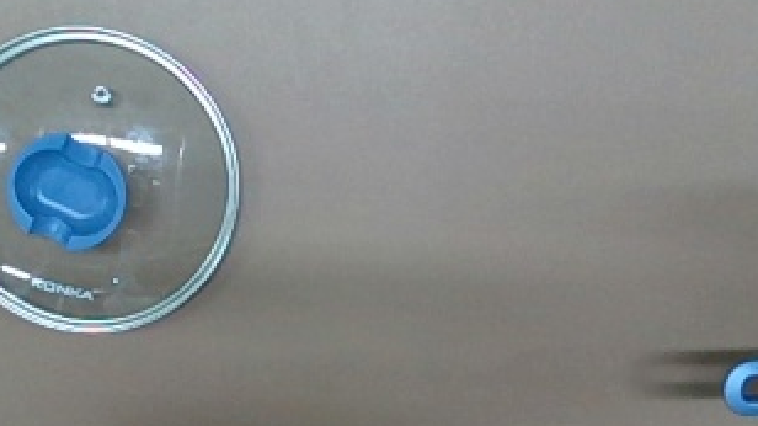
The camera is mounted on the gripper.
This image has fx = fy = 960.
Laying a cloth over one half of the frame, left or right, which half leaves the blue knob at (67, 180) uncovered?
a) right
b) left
a
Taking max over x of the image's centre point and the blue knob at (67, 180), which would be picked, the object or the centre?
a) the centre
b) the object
a
